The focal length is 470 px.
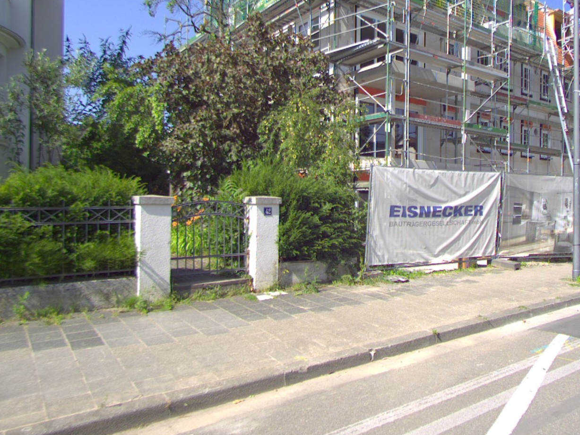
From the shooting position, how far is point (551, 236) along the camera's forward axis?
10101 mm

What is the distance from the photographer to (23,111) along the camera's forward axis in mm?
11894

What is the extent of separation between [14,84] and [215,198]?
5.23 meters

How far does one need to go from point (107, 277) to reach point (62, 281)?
490mm

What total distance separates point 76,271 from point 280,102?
551cm

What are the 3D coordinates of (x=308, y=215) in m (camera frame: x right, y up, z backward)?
(0.33, 0.04, -7.90)

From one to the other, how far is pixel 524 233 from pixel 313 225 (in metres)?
5.13

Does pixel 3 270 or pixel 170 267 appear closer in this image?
pixel 3 270

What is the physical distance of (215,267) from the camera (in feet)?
26.7

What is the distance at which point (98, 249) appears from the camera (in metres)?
6.41

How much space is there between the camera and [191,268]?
799 cm

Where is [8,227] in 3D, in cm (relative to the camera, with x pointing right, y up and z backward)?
(-325, -10, -588)

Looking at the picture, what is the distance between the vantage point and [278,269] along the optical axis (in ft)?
24.9

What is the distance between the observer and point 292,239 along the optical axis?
756 centimetres

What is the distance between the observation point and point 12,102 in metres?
9.78

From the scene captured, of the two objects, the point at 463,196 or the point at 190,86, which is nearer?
the point at 463,196

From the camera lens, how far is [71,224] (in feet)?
20.8

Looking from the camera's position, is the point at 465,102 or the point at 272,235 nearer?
the point at 272,235

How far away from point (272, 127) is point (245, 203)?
2957mm

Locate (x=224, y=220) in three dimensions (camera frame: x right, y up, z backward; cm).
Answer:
(-104, -4, -777)

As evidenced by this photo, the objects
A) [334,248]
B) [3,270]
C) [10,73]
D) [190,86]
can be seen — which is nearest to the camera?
[3,270]

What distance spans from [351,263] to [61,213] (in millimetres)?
4563

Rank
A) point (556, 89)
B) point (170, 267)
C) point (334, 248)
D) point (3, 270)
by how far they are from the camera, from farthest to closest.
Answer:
point (556, 89)
point (334, 248)
point (170, 267)
point (3, 270)
